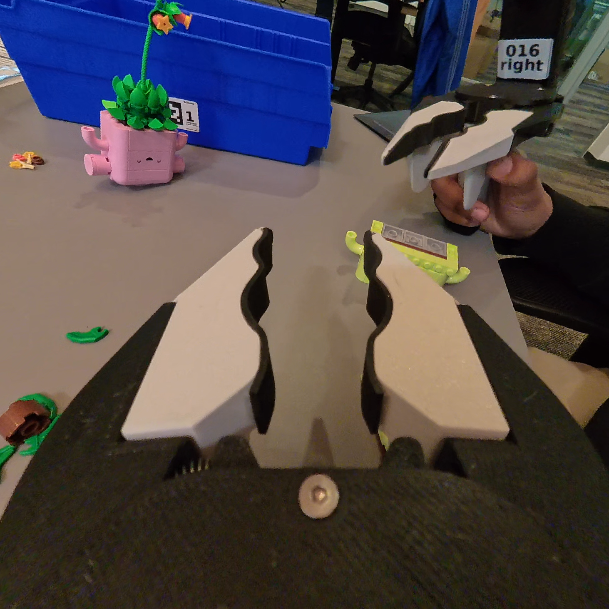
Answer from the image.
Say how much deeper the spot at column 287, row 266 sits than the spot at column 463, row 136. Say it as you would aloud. seven centimetres
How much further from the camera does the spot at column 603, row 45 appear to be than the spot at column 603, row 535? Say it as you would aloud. two hundred forty-seven centimetres
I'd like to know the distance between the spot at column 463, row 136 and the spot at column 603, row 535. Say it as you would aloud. twenty centimetres
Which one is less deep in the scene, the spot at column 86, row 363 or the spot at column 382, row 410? the spot at column 382, row 410
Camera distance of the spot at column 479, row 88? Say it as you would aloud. twenty-four centimetres
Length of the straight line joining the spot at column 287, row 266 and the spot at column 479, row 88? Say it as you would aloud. twenty-one centimetres
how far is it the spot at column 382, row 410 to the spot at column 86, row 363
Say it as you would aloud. seventeen centimetres
